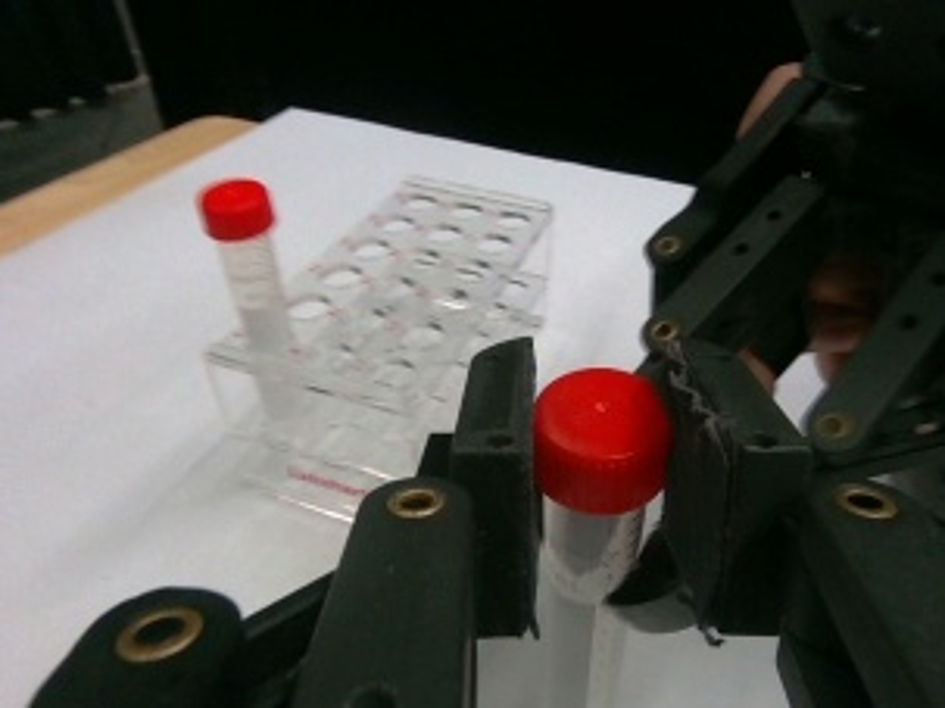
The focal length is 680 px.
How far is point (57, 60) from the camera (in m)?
2.044
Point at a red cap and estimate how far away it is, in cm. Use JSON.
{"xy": [603, 419], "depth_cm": 10.3}
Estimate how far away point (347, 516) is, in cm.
27.1
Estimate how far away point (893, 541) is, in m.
0.064
